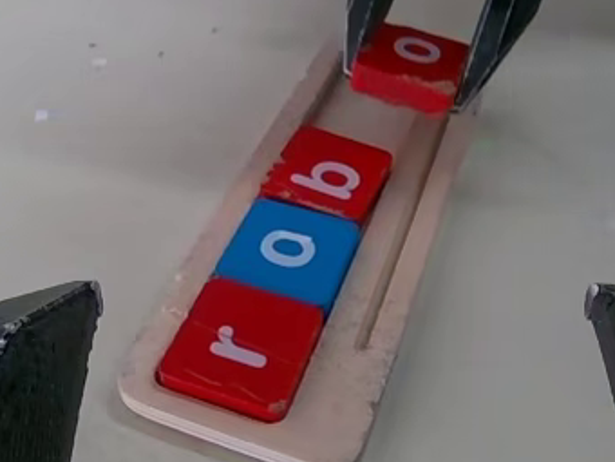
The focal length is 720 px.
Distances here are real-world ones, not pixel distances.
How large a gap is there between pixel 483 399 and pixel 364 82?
0.10m

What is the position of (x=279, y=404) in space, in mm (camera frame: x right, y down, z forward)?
(-6, 38, 157)

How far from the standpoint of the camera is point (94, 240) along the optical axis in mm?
202

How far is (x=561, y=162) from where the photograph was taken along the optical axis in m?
0.23

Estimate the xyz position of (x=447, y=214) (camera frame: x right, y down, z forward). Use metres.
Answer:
(0.041, -0.005, 0.213)

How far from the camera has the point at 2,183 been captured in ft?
0.70

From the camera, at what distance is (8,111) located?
0.784 feet

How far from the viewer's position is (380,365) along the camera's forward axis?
0.17 meters

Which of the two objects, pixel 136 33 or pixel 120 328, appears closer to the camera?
pixel 120 328

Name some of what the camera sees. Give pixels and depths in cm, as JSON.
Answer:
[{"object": "wooden tray", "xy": [398, 294], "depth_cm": 18.6}]

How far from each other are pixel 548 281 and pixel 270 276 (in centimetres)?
7.6

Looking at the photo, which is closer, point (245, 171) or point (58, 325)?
point (58, 325)

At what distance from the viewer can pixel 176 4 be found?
291mm

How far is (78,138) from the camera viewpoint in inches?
9.12

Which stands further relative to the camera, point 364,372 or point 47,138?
point 47,138

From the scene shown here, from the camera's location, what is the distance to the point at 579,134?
241 millimetres

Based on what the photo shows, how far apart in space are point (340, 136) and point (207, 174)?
43mm

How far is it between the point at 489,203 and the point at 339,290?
6.2 centimetres
